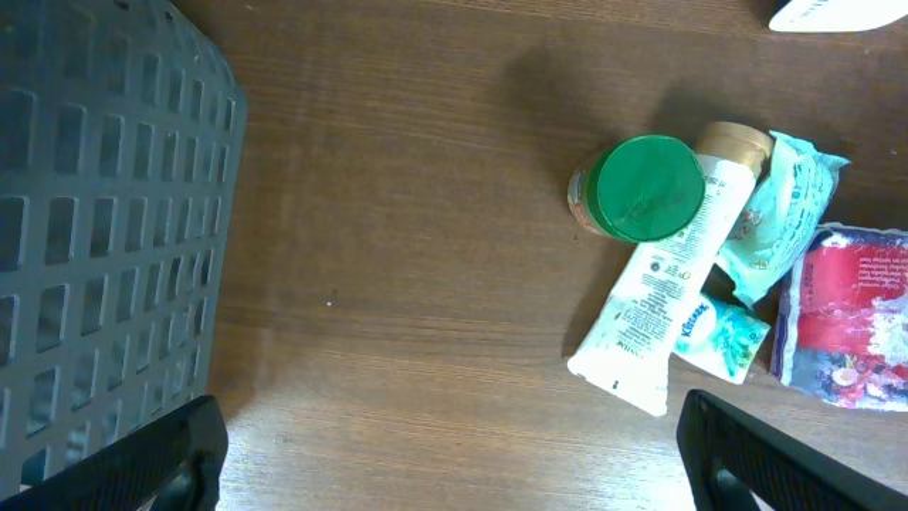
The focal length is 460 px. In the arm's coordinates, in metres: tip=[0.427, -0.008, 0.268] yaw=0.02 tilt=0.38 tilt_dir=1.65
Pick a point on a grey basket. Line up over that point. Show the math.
Grey basket: pixel (124, 101)
Where the gripper would land: (463, 273)
Gap right in the image ≈ -0.151 m
Gap up in the image ≈ 0.093 m
Image right, in the arm's axes = (cos(yaw), sin(yaw)) = (cos(0.02), sin(0.02)) = (1.000, 0.020)
Image up, in the arm's axes = (-sin(yaw), cos(yaw)) = (-0.020, 1.000)
Move = gap right × image right + gap up × image up = -0.151 × (1.000, 0.020) + 0.093 × (-0.020, 1.000) = (-0.153, 0.090) m
Goal = tip + move = (0.427, -0.008) + (-0.153, 0.090) = (0.274, 0.082) m
Distance to move = √((-0.153)² + 0.090²) = 0.178 m
Lined up before the move (within 0.02 m)? 0.178 ≥ 0.02, so no
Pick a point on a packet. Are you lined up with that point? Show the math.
Packet: pixel (763, 246)
Where the gripper would land: (463, 273)
Gap right in the image ≈ 0.212 m
Gap up in the image ≈ 0.026 m
Image right, in the arm's axes = (cos(yaw), sin(yaw)) = (cos(0.02), sin(0.02)) = (1.000, 0.020)
Image up, in the arm's axes = (-sin(yaw), cos(yaw)) = (-0.020, 1.000)
Move = gap right × image right + gap up × image up = 0.212 × (1.000, 0.020) + 0.026 × (-0.020, 1.000) = (0.211, 0.030) m
Goal = tip + move = (0.427, -0.008) + (0.211, 0.030) = (0.638, 0.022) m
Distance to move = √(0.211² + 0.030²) = 0.213 m
Lined up (within 0.02 m)? 0.213 ≥ 0.02, so no
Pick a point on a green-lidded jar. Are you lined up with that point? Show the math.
Green-lidded jar: pixel (634, 193)
Where the gripper would land: (463, 273)
Gap right in the image ≈ 0.103 m
Gap up in the image ≈ 0.059 m
Image right, in the arm's axes = (cos(yaw), sin(yaw)) = (cos(0.02), sin(0.02)) = (1.000, 0.020)
Image up, in the arm's axes = (-sin(yaw), cos(yaw)) = (-0.020, 1.000)
Move = gap right × image right + gap up × image up = 0.103 × (1.000, 0.020) + 0.059 × (-0.020, 1.000) = (0.102, 0.061) m
Goal = tip + move = (0.427, -0.008) + (0.102, 0.061) = (0.529, 0.053) m
Distance to move = √(0.102² + 0.061²) = 0.119 m
Lined up (within 0.02 m)? 0.119 ≥ 0.02, so no
